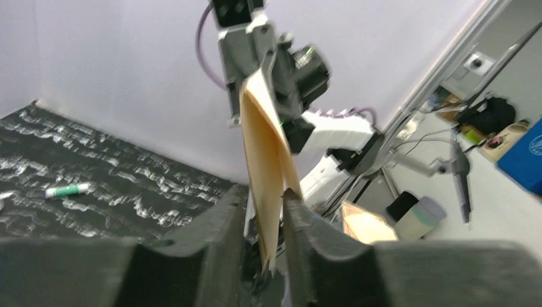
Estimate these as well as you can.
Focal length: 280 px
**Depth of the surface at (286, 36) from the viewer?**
The surface at (286, 36) sits about 0.307m away.

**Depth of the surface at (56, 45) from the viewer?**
The surface at (56, 45) sits about 0.760m away.

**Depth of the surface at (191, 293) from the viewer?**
The surface at (191, 293) sits about 0.056m away.

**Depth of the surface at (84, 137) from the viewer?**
The surface at (84, 137) sits about 0.800m away.

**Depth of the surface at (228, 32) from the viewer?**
The surface at (228, 32) sits about 0.284m away.

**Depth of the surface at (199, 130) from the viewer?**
The surface at (199, 130) sits about 0.870m away.

